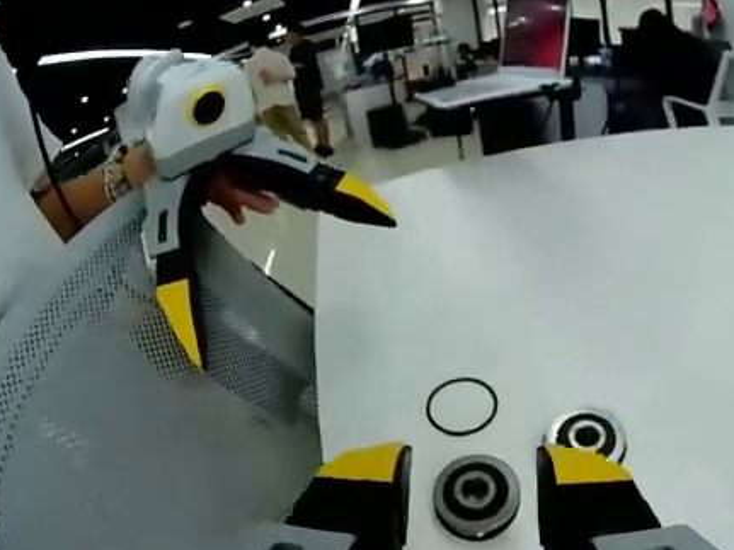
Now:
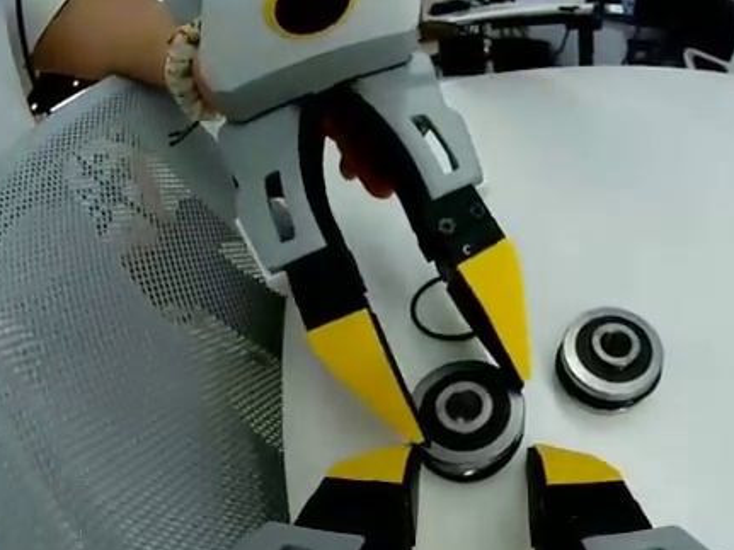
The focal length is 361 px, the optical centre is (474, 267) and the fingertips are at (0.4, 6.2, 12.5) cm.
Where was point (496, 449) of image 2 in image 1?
[500, 519]
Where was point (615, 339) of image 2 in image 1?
[586, 433]
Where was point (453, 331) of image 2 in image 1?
[464, 427]
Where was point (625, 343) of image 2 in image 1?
[594, 435]
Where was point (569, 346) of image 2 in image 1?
[551, 438]
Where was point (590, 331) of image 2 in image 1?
[567, 427]
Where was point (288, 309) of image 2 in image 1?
[309, 386]
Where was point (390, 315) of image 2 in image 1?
[409, 414]
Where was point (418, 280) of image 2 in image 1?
[431, 383]
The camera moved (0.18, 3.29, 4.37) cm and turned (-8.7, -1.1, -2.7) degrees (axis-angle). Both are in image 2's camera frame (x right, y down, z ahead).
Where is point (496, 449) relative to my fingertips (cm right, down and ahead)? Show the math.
Same point in image 1: (500, 519)
Lens distortion: too large to triangulate
Depth by eye: about 10.9 cm
Right of the camera: about 0.7 cm
Down from the camera: about 6.0 cm
From the fingertips = (right, down, depth) - fingertips = (0.7, 6.0, 10.9) - (0.4, 6.2, 12.5) = (0.3, -0.2, -1.6) cm
Would closing now pinch that exact spot? yes
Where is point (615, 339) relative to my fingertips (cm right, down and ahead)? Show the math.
Same point in image 1: (586, 433)
Lens distortion: too large to triangulate
Depth by eye: about 13.3 cm
Right of the camera: about 5.6 cm
Down from the camera: about 2.8 cm
From the fingertips = (right, down, depth) - fingertips = (5.6, 2.8, 13.3) - (0.4, 6.2, 12.5) = (5.2, -3.4, 0.8) cm
Would closing now pinch that exact spot? no
